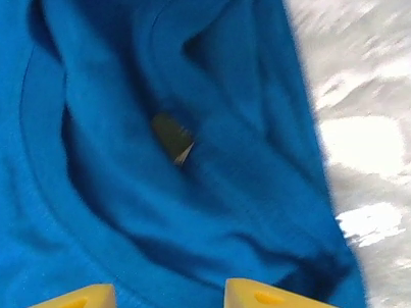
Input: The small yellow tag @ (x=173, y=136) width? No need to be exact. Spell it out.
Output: one centimetre
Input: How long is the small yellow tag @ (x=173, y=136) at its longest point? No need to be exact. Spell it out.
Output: two centimetres
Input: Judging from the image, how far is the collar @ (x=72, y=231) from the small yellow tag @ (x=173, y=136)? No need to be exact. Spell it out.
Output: six centimetres
